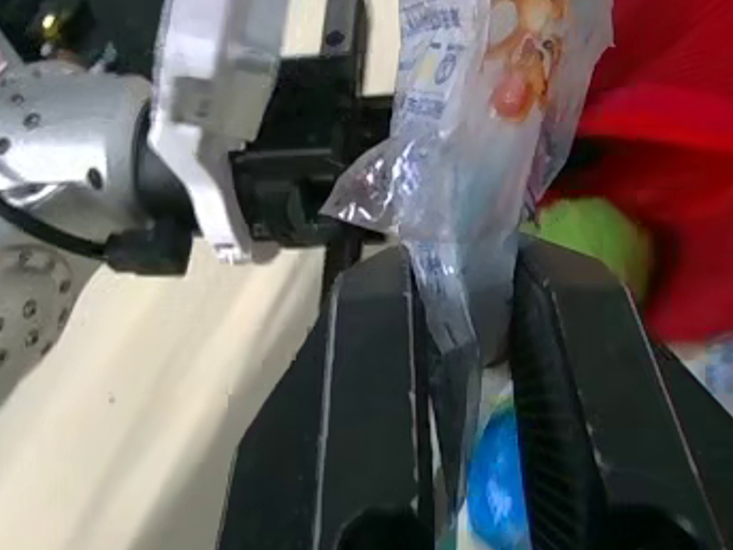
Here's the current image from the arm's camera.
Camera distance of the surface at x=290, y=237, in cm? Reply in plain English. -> The depth is 23.9 cm.
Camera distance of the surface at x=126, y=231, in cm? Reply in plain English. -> The depth is 25.7 cm.
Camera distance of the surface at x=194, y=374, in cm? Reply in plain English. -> The depth is 42.6 cm.
